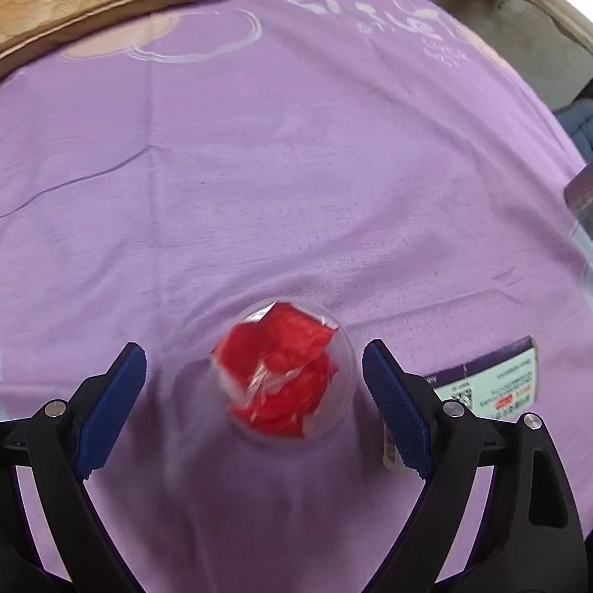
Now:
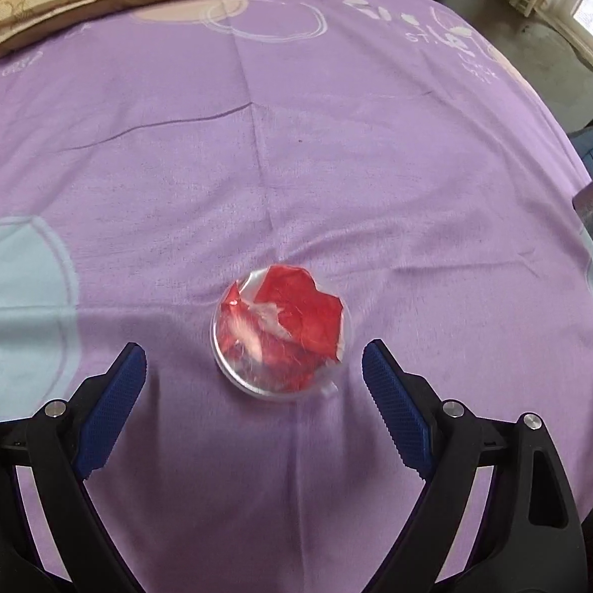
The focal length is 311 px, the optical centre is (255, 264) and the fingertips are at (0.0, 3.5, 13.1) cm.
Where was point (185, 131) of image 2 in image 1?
[85, 190]
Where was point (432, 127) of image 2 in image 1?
[376, 133]
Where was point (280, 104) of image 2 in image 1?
[184, 140]
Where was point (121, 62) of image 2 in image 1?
[42, 112]
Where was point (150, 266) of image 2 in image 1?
[52, 344]
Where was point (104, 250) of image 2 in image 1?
[16, 327]
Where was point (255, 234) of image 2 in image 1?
[144, 308]
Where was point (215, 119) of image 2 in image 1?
[114, 171]
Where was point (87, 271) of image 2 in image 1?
[5, 348]
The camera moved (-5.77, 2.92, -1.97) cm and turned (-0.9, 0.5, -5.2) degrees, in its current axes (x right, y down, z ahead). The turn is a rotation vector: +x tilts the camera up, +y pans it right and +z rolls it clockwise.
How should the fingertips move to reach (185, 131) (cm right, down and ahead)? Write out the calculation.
In image 1: (85, 190)
Lens distortion: too large to triangulate
Depth: about 19.0 cm
Right of the camera: about -4.6 cm
Down from the camera: about -8.8 cm
From the fingertips = (right, down, depth) - fingertips = (-4.6, -8.8, 19.0) - (0.0, 3.5, 13.1) = (-4.6, -12.3, 5.9) cm
Between the fingers? no
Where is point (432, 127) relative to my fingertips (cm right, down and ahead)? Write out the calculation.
In image 1: (376, 133)
Lens distortion: too large to triangulate
Depth: about 21.9 cm
Right of the camera: about 15.4 cm
Down from the camera: about -11.9 cm
From the fingertips = (right, down, depth) - fingertips = (15.4, -11.9, 21.9) - (0.0, 3.5, 13.1) = (15.4, -15.4, 8.8) cm
Between the fingers? no
